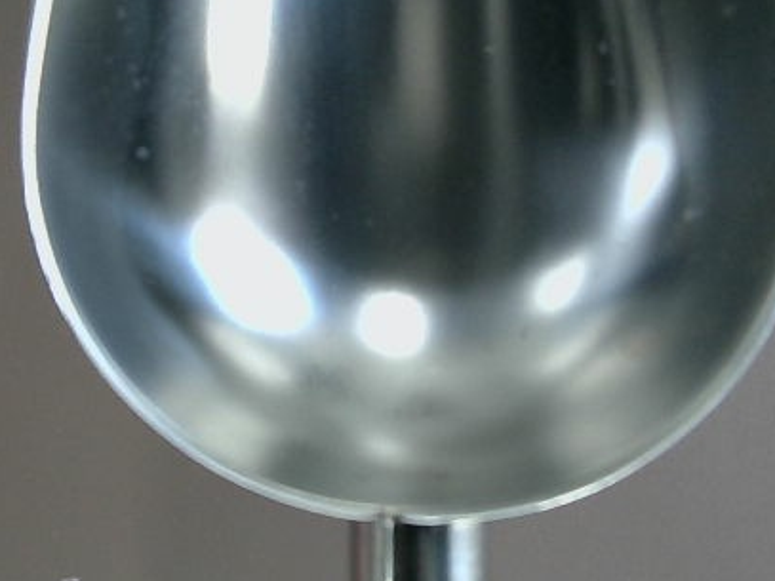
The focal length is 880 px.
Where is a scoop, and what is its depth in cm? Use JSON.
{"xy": [421, 199], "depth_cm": 13.5}
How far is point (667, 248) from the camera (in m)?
0.128
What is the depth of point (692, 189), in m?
0.129
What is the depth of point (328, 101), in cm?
13.5
